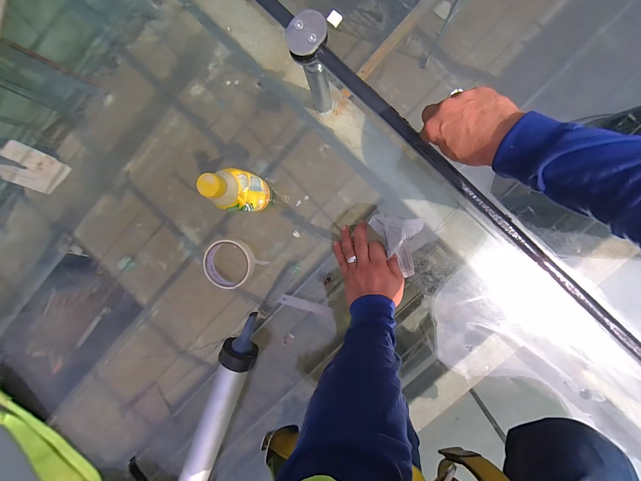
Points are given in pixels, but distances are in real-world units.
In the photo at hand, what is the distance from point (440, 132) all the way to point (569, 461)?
47.8 cm

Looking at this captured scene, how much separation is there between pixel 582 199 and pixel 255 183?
39.1 centimetres

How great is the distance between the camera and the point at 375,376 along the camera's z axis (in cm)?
29.7

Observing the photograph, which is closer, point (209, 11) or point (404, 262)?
point (404, 262)

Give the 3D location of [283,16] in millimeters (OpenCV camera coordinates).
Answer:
(-62, -380, 457)

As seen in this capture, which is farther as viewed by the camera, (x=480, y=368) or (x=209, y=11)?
(x=480, y=368)

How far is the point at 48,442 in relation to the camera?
0.632m

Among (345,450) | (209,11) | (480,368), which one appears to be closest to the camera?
(345,450)

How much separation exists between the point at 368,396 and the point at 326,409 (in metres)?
0.048

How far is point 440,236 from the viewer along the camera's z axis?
0.769 metres

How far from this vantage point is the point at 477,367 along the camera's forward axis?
930 millimetres

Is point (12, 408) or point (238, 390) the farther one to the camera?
point (12, 408)

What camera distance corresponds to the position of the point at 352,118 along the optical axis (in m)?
0.757

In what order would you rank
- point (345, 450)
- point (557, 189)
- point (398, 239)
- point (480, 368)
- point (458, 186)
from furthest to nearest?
point (480, 368) > point (458, 186) > point (398, 239) > point (557, 189) > point (345, 450)

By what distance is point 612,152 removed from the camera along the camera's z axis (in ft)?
0.705

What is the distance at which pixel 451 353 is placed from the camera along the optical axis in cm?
95.4

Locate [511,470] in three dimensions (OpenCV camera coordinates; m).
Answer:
(0.289, 0.349, 0.410)

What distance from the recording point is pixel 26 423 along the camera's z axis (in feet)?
2.109

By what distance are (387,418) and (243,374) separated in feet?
1.105

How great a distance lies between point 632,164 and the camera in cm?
20.6

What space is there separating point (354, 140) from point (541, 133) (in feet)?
1.834

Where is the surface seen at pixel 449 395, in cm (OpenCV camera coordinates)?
(45.9, 55.3, 96.2)

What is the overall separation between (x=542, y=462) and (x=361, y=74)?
3.574 feet
